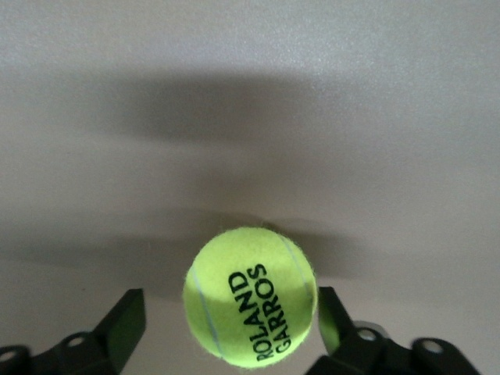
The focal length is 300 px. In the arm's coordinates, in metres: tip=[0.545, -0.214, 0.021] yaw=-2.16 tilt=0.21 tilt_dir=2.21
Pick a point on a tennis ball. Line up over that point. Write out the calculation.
Tennis ball: at (251, 291)
Spot straight below the gripper: (231, 298)
Gap right in the picture ≈ 0.012 m
Gap up in the picture ≈ 0.025 m
Picture right, in the arm's axes = (cos(yaw), sin(yaw)) = (cos(-2.16), sin(-2.16)) = (-0.556, -0.831)
Picture up, in the arm's axes = (-sin(yaw), cos(yaw)) = (0.831, -0.556)
Move = gap right * picture right + gap up * picture up = 0.012 * (-0.556, -0.831) + 0.025 * (0.831, -0.556) = (0.014, -0.024) m
Target = tip + move = (0.545, -0.214) + (0.014, -0.024) = (0.559, -0.238) m
Distance to move = sqrt(0.014^2 + (-0.024)^2) = 0.028 m
Lined up already (within 0.02 m)? 0.028 >= 0.02, so no
